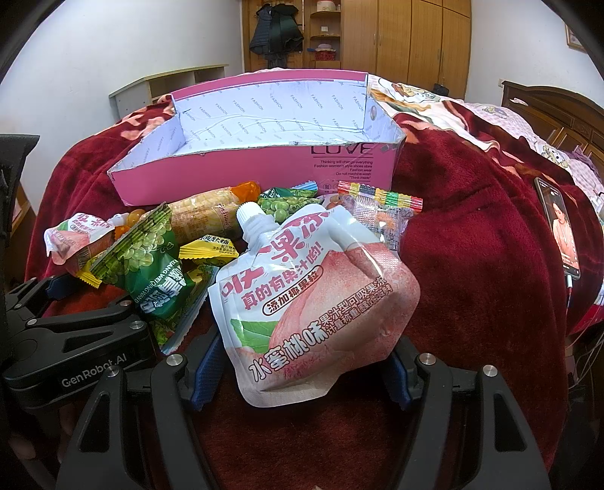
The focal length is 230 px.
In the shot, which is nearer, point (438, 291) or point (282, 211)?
point (438, 291)

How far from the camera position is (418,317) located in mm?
102

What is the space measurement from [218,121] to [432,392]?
365mm

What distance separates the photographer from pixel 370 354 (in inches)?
2.80

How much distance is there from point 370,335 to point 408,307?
0.61 inches

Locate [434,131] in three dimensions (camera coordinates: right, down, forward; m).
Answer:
(0.170, -0.157, 0.233)

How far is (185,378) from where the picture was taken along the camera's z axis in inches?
2.56

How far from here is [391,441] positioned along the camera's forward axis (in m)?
0.063

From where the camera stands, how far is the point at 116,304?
8.9cm

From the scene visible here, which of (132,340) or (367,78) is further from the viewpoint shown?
(367,78)

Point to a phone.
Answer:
(559,229)

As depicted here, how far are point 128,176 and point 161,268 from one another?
15.0 cm

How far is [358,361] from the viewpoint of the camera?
0.233 ft

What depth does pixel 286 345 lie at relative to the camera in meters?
0.070

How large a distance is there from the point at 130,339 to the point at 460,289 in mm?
166

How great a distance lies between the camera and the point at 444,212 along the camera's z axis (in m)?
0.162

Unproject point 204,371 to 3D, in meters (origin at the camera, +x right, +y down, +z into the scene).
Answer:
(-0.035, 0.043, 0.071)

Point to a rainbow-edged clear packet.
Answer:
[380,211]

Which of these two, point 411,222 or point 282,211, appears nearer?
point 282,211
